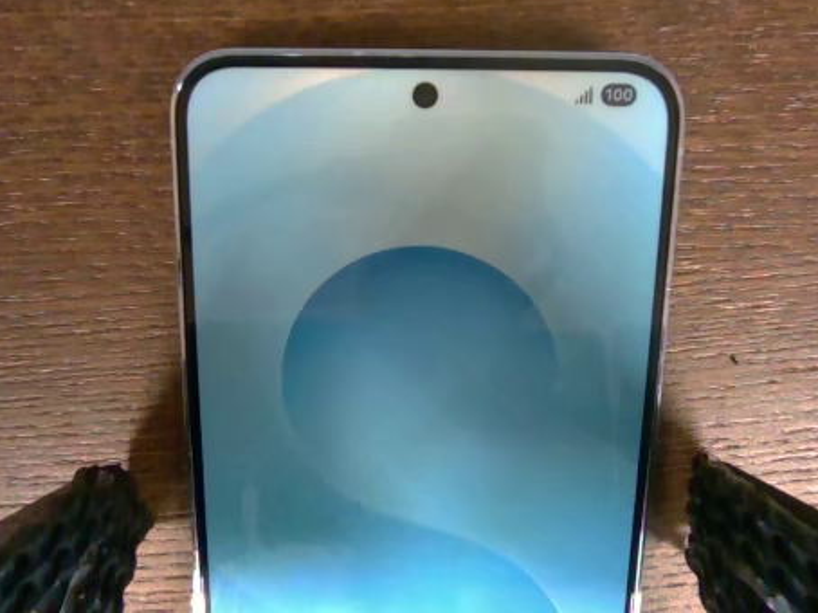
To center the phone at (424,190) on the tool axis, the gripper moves 0.2 centimeters to the right and 4.8 centimeters up.
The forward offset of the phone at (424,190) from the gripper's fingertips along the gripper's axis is 1.1 centimeters.
